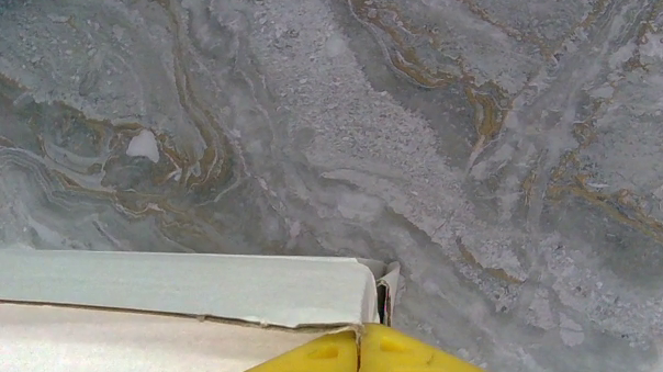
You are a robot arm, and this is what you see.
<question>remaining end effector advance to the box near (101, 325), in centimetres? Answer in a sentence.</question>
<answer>The approach depth from the fingertips to the box near (101, 325) is about 1.2 cm.</answer>
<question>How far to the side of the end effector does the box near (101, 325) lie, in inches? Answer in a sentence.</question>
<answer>The side-to-side move that centers the gripper on the box near (101, 325) is 2.5 in to the left.</answer>
